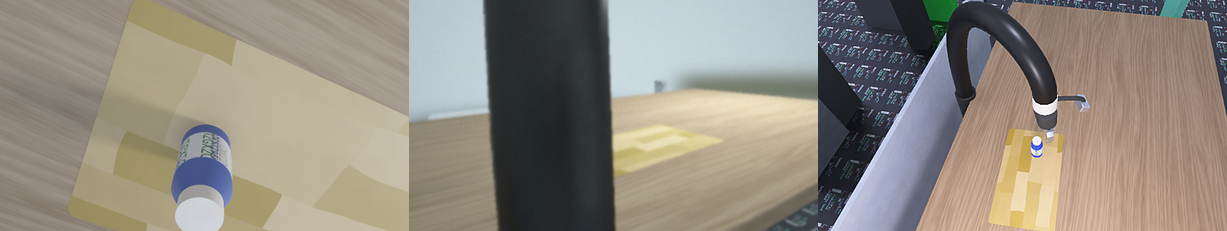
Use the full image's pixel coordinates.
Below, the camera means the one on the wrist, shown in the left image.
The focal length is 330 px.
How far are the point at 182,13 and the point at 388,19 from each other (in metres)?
0.15

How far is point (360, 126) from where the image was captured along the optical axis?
270 mm

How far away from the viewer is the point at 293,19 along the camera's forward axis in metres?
0.24

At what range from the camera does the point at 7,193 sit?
1.029 feet

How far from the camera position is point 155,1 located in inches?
9.44

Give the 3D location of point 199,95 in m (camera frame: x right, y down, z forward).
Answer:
(-0.004, -0.016, 0.266)

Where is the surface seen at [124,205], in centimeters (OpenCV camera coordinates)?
(-7.6, 8.6, 31.3)

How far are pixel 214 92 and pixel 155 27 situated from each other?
0.07 m

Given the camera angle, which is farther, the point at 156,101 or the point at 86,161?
the point at 86,161

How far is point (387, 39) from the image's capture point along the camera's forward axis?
24.2 cm

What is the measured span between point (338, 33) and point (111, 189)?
0.772 feet

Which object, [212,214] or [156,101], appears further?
[156,101]

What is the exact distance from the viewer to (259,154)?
0.28 m

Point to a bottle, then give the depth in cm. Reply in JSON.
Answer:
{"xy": [202, 180], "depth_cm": 20.9}

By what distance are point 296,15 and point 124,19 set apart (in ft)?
0.42

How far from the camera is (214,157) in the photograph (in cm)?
22.8

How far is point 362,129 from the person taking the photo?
271 mm

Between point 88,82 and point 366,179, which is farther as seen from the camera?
point 366,179
